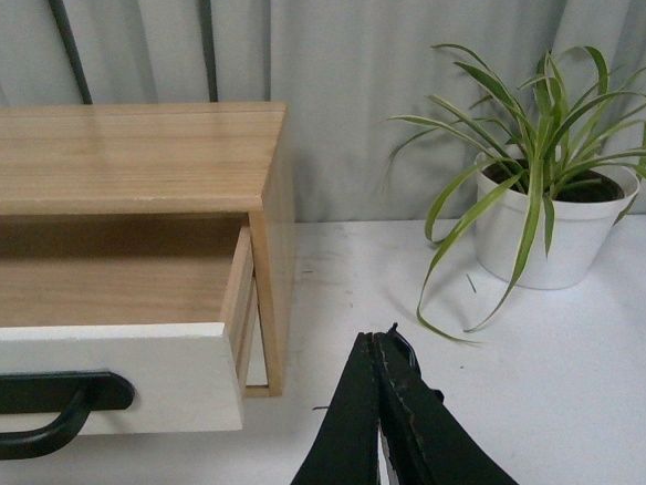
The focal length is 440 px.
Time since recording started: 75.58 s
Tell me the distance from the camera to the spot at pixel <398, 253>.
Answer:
Approximately 0.650 m
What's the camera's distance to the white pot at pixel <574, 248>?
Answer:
Approximately 0.521 m
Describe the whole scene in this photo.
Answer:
A wooden box with a pulled-out, white-fronted drawer sits on the left of a white surface, and a leafy green plant in a white pot stands on the right. A pale grey curtain hangs behind them. Dark gripper fingers reach in from the bottom of the view.
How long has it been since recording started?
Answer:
75.58 seconds
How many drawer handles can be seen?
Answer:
There is one drawer handle.
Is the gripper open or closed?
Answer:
The gripper looks closed.
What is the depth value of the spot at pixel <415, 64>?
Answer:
Approximately 0.575 m
